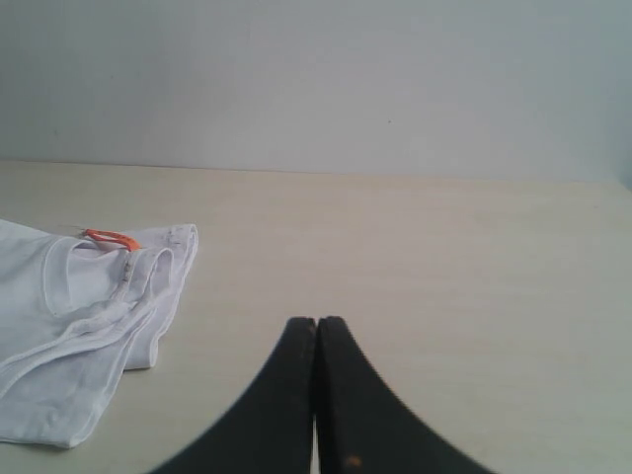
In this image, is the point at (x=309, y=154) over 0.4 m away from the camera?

yes

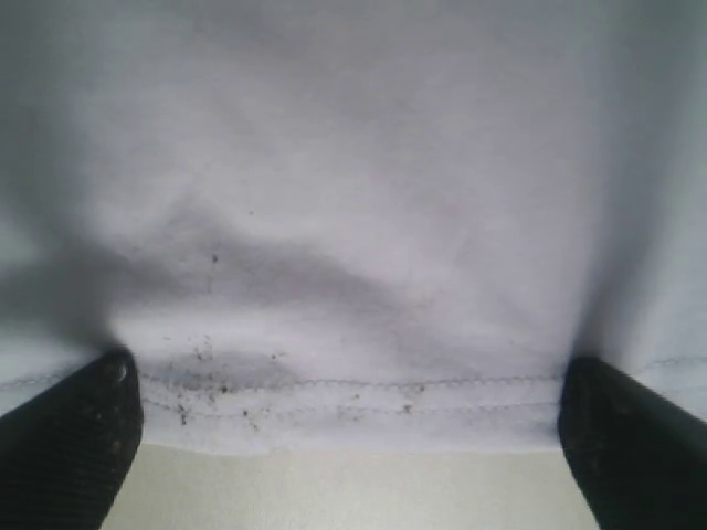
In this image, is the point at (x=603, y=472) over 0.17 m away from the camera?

no

